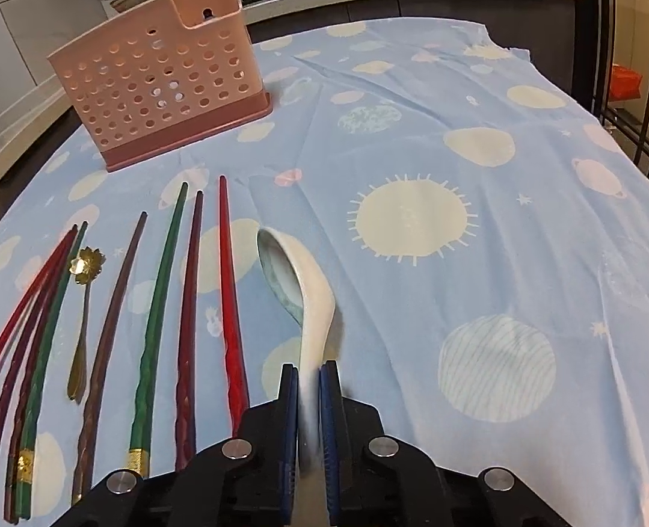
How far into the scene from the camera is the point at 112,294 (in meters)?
0.20

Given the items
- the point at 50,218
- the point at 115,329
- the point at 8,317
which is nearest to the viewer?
the point at 115,329

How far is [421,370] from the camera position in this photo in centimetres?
13.7

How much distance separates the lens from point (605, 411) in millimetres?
105

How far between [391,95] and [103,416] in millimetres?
321

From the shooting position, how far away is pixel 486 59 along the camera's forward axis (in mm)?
348

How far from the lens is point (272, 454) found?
71mm

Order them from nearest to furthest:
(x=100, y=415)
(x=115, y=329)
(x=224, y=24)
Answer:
(x=100, y=415) → (x=115, y=329) → (x=224, y=24)

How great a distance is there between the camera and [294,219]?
8.42 inches

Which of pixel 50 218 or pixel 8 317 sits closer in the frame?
pixel 8 317

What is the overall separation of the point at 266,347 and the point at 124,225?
172 millimetres

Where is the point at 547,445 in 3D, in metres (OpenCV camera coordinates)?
(0.081, 0.064, 0.105)

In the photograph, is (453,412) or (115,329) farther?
(115,329)

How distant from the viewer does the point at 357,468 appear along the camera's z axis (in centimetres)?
6.7

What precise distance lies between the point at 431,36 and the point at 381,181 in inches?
14.03

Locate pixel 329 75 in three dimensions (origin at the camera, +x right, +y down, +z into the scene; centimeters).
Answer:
(0.7, -20.5, 37.1)

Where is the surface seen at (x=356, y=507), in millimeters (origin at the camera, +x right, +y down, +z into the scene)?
(6, 44, 57)

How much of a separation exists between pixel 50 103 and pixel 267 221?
80.2cm

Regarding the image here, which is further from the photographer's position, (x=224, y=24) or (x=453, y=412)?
(x=224, y=24)

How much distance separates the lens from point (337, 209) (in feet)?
0.69

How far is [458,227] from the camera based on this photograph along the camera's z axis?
0.18m

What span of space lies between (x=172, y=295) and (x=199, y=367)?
53 millimetres

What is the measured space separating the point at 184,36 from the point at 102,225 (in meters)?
0.17
